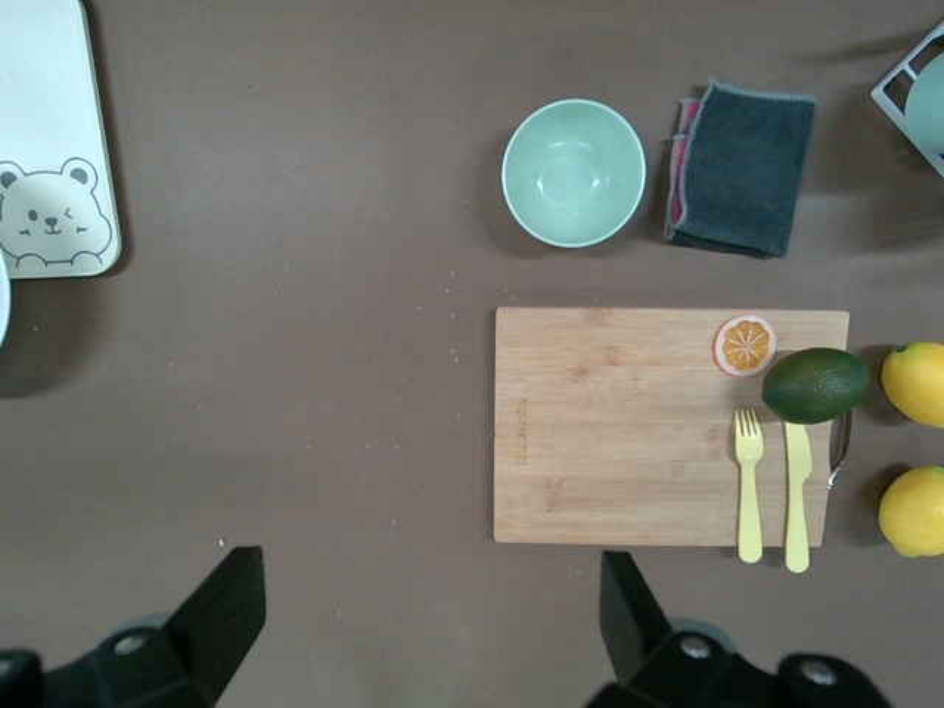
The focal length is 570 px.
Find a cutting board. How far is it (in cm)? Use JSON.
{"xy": [664, 428], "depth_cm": 55.0}
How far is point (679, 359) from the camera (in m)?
0.538
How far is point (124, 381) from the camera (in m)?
0.580
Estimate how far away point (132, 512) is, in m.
0.604
